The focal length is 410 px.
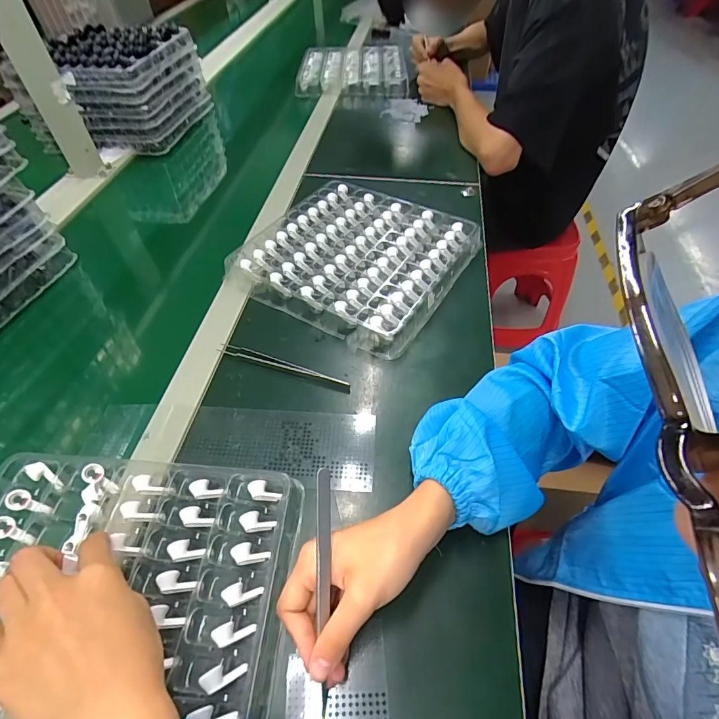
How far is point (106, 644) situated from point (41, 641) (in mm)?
30

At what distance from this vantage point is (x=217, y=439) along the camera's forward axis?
1.278 ft

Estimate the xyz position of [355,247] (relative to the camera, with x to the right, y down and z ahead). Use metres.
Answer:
(-0.005, -0.142, 0.532)

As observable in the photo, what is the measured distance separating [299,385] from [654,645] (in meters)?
0.352

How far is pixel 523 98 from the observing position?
2.219 ft

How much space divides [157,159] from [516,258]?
877 millimetres

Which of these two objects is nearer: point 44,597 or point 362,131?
point 44,597

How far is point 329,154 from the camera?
860 mm

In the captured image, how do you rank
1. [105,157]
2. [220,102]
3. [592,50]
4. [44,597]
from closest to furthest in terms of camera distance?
[44,597]
[592,50]
[105,157]
[220,102]

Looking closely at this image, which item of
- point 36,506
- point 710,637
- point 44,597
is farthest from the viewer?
point 36,506

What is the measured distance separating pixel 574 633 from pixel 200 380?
46.4cm

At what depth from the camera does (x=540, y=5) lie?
0.640 meters

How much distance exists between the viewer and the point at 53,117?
0.670 metres

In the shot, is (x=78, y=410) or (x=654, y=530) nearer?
(x=654, y=530)

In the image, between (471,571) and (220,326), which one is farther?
(220,326)

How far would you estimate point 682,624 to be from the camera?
0.269 m

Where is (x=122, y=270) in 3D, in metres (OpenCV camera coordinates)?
(-0.527, -0.196, 0.918)

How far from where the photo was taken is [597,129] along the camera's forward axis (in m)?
0.842

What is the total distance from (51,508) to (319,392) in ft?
0.823

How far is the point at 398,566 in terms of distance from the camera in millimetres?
253

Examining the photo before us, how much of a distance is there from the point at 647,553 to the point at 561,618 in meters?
0.190

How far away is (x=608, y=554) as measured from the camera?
0.328 meters

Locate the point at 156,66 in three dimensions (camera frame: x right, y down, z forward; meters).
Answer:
(-0.374, -0.539, 0.775)
